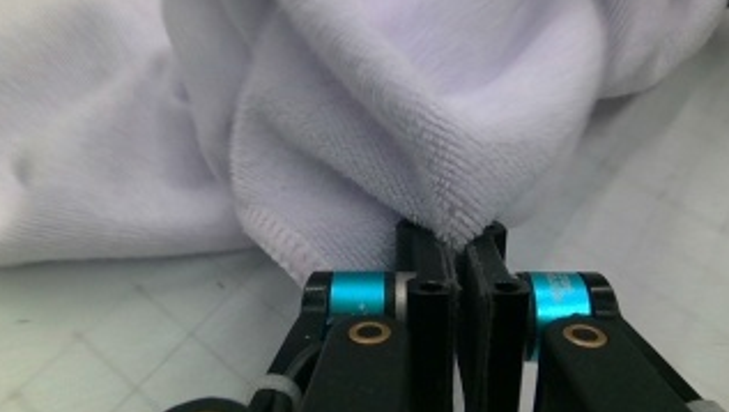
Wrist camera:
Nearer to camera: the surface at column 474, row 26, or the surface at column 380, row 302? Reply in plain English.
The surface at column 380, row 302, by the look of it.
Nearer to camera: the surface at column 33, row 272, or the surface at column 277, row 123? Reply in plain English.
The surface at column 277, row 123, by the look of it.
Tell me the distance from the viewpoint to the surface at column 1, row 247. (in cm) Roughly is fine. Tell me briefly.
16 cm, roughly.
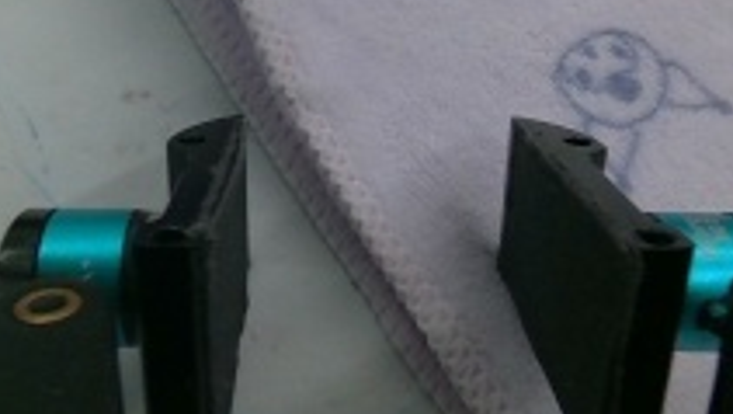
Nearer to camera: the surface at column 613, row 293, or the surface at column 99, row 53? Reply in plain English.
The surface at column 613, row 293, by the look of it.
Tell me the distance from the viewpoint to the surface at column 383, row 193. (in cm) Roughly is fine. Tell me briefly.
10 cm, roughly.
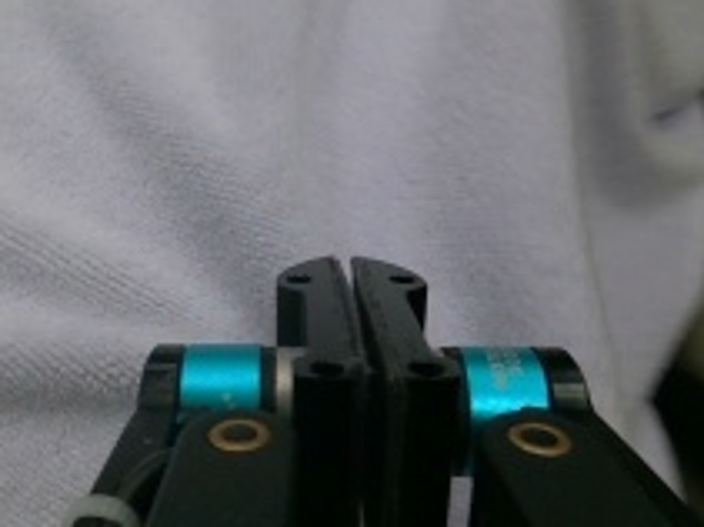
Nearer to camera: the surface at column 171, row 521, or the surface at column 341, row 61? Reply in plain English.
The surface at column 171, row 521, by the look of it.
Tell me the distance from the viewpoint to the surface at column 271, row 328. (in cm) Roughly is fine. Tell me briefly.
13 cm, roughly.
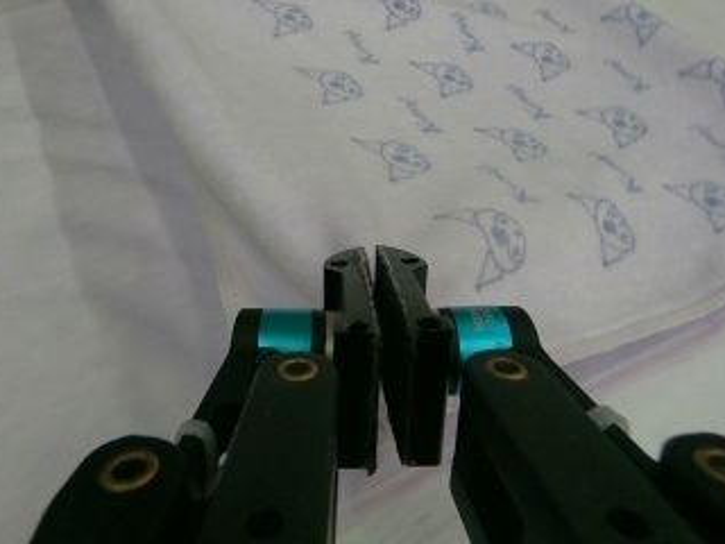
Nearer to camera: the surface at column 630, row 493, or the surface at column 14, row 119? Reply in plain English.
The surface at column 630, row 493, by the look of it.
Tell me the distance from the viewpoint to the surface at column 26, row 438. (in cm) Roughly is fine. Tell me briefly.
16 cm, roughly.
